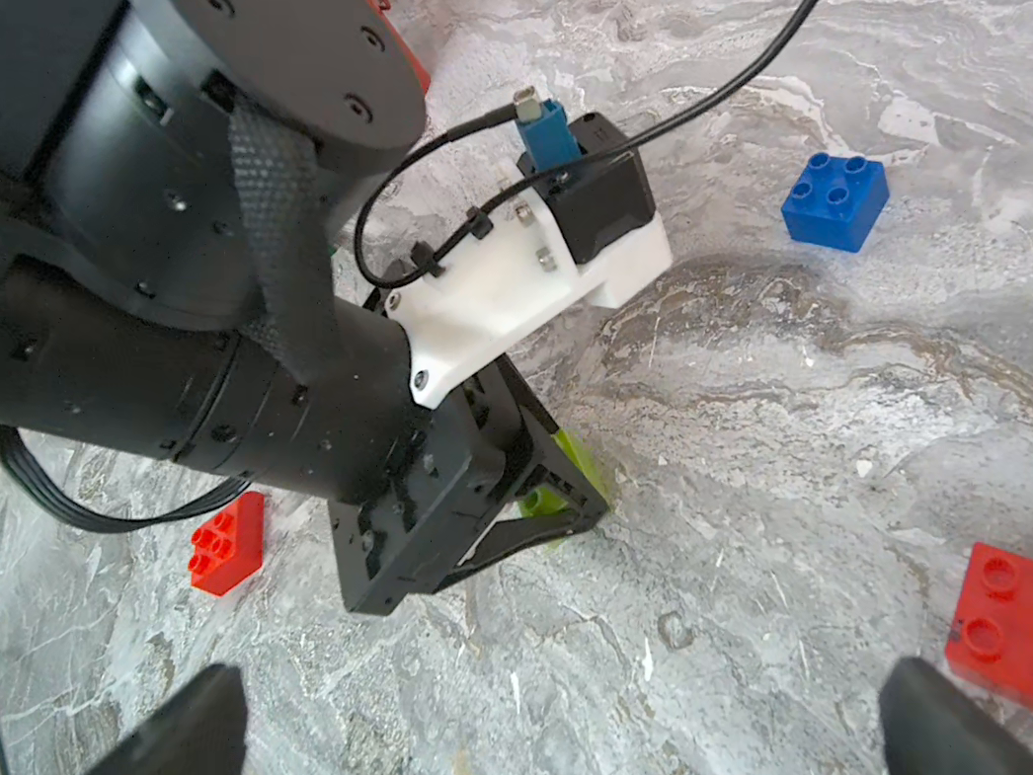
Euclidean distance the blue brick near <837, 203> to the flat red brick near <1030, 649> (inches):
6.4
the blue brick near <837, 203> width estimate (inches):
1.4
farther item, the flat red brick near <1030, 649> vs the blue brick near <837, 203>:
blue brick
